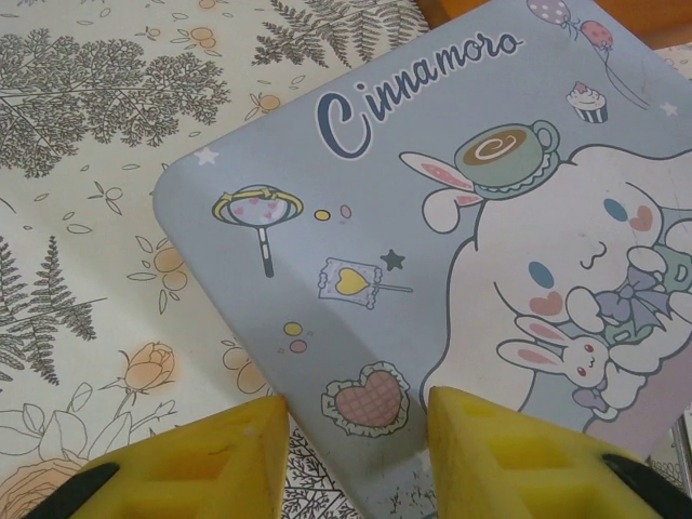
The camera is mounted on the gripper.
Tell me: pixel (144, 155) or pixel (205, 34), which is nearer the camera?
Pixel (144, 155), it seems.
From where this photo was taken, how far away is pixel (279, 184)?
It's about 118 mm away.
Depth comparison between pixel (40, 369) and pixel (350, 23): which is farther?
Probably pixel (350, 23).
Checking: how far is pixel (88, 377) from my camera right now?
Estimated at 156 mm.
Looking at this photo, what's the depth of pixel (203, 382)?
Around 161 mm.
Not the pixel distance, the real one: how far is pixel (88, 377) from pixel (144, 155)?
It's about 101 mm.
